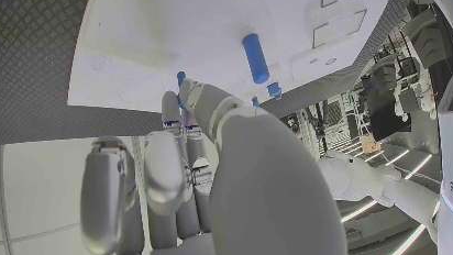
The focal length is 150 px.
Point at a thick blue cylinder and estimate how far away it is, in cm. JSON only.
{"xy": [253, 51], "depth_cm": 12.6}
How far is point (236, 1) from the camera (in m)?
0.095
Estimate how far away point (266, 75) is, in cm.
12.4
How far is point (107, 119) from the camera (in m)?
0.212
